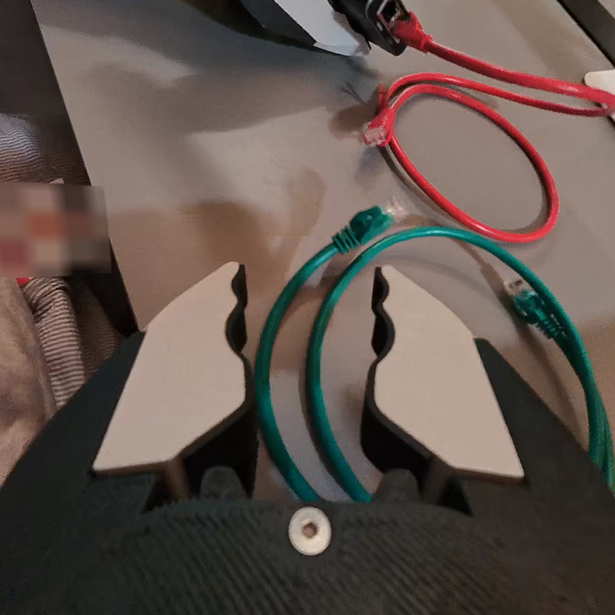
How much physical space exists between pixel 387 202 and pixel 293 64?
0.13 metres

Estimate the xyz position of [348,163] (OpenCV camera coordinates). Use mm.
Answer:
(27, -94, 222)

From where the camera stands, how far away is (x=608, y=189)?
30.3cm

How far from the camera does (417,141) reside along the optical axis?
250 mm

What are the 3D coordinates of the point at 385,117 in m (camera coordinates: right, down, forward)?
(0.049, -0.119, 0.212)

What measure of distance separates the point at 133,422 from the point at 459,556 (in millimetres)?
60

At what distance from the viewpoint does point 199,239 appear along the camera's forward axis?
17.5cm

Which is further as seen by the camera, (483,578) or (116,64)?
(116,64)

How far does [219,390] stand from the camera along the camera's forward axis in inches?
3.07

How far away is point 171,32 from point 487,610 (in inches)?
11.60

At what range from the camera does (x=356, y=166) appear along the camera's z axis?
0.22m

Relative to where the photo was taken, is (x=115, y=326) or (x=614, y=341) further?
(x=115, y=326)

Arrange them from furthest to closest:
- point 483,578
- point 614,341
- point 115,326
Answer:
point 115,326 → point 614,341 → point 483,578

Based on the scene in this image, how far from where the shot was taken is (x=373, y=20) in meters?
0.21

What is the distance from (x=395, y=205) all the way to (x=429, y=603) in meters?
0.18

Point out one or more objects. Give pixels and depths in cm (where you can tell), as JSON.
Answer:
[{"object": "desk", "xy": [210, 122], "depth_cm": 20.1}, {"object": "rubbery green cord", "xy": [270, 326]}]

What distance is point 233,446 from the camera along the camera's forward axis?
7.4 cm

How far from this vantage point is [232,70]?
0.22 meters
